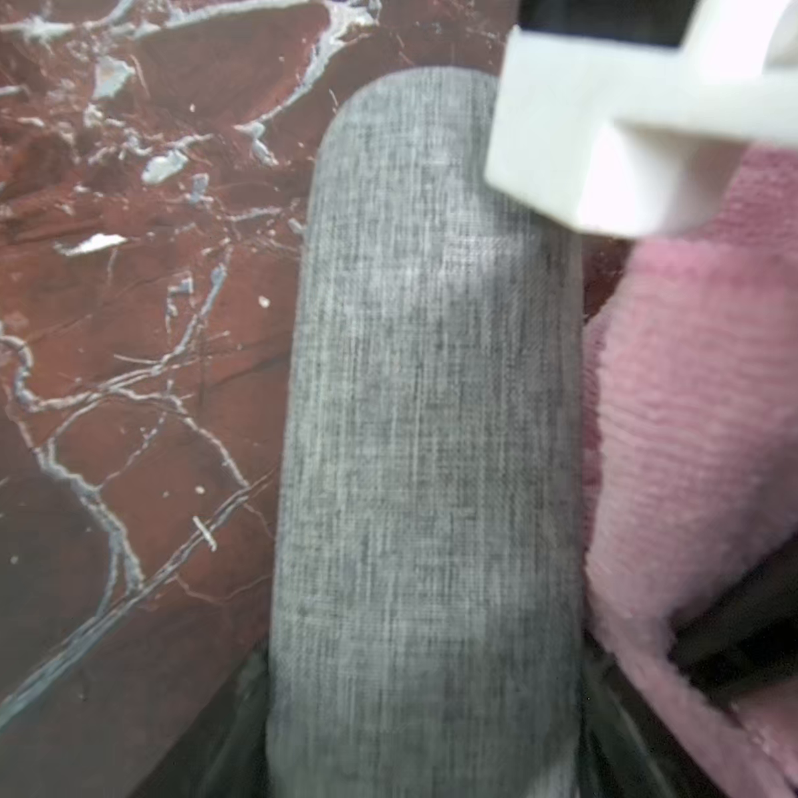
The arm brings its fingertips to the grey eyeglass case at pixel (426, 449) by translating the gripper 0.1 centimeters right, 4.0 centimeters up and 1.1 centimeters forward.
